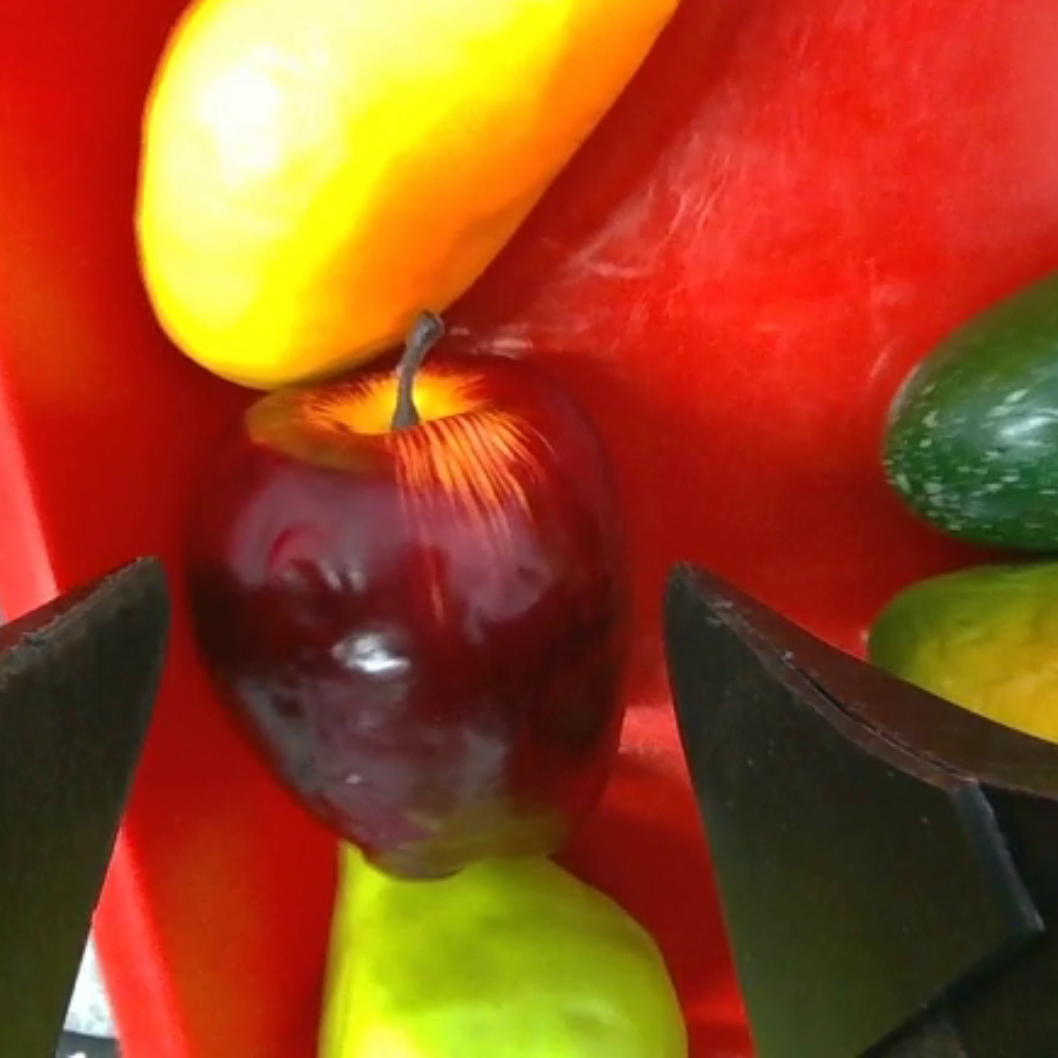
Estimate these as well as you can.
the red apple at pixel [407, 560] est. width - 65mm
